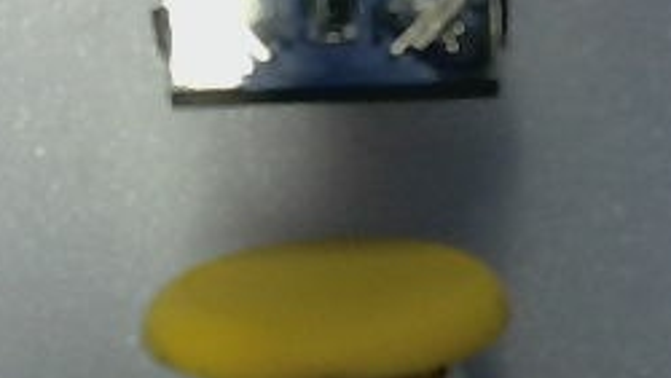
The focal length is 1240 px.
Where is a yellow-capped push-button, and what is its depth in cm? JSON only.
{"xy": [310, 315], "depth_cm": 12.5}
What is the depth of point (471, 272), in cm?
13.6
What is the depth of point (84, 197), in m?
0.151
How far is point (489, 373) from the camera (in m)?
0.153
